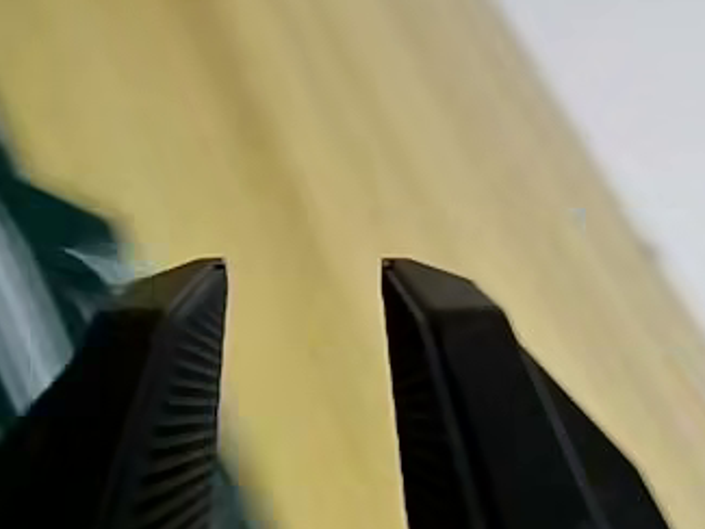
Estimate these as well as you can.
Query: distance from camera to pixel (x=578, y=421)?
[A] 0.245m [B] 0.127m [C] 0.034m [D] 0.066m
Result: D
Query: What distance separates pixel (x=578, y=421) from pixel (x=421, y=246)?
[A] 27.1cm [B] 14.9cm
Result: A
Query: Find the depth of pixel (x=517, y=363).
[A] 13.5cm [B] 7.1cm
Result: B
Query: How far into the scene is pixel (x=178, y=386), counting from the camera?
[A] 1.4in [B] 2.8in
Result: B
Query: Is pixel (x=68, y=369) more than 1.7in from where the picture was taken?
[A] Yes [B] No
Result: A
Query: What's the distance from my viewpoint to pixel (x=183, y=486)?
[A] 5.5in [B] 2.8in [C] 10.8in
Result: B
